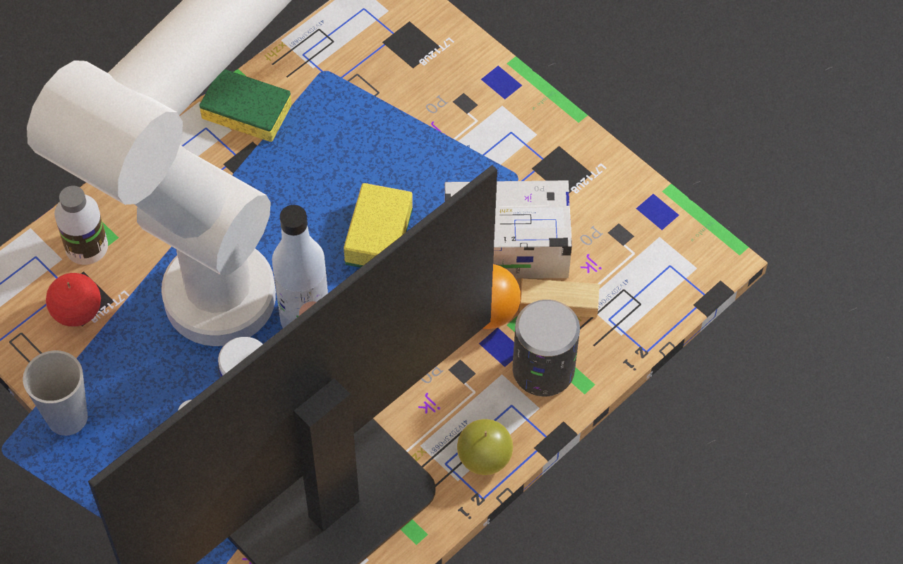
Query: Tell me how far it is between the sponge seen at (376,222) and the bottle seen at (80,226). Roughly is fine.
Result: Roughly 0.4 m
Query: If you stretched a string from the spot at pixel (218,412) straight to the can seen at (545,347), how long would it be? Roughly is fine.
Result: Roughly 0.5 m
Query: Who's farther from the camera here, the spot at pixel (218,412) or the can seen at (545,347)?
Result: The can seen at (545,347)
